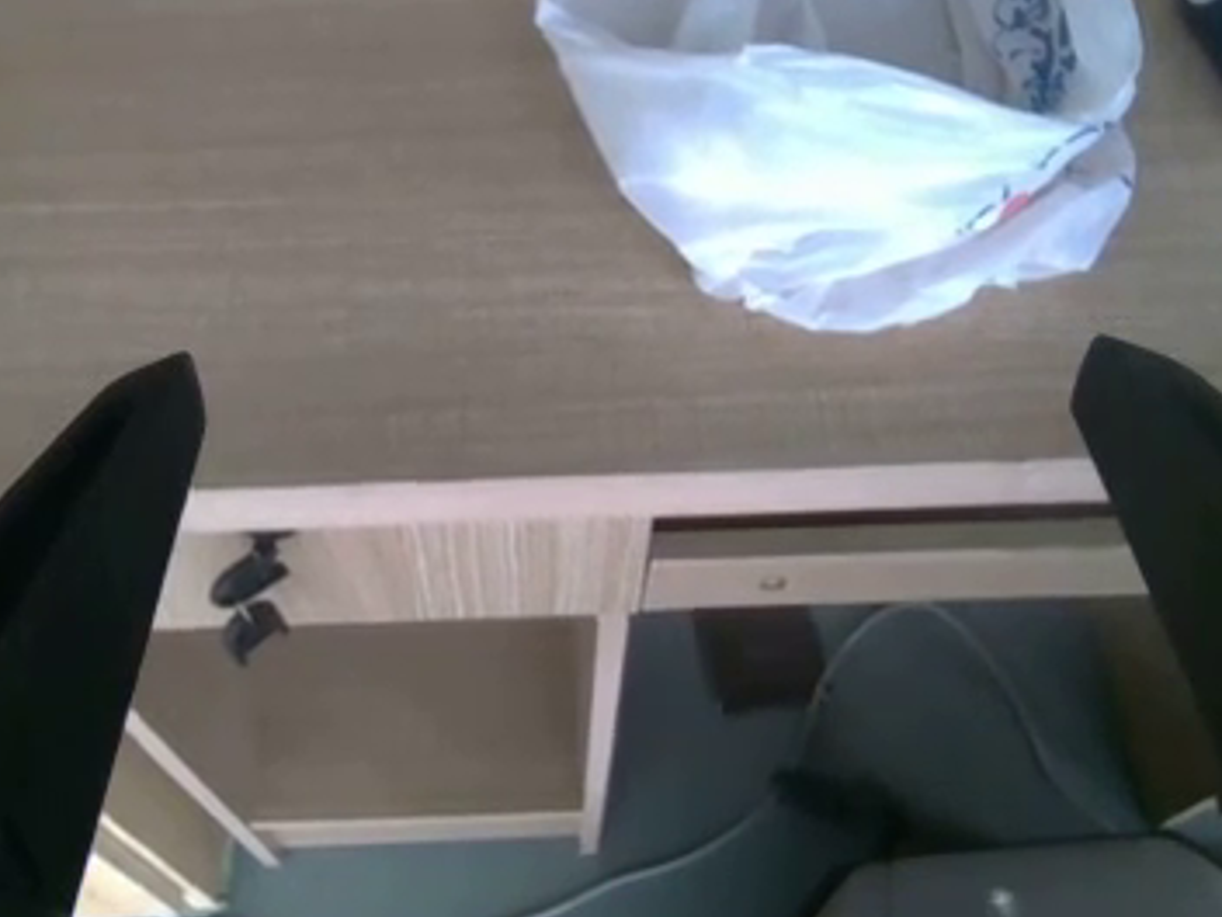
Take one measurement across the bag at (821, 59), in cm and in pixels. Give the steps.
Real size ≈ 20.0 cm
Edges: (560, 59), (1140, 59)
Size in pixels = 1140 - 560 = 580 px
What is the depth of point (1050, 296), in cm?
42.8
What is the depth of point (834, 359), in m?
0.412
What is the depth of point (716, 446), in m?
0.390
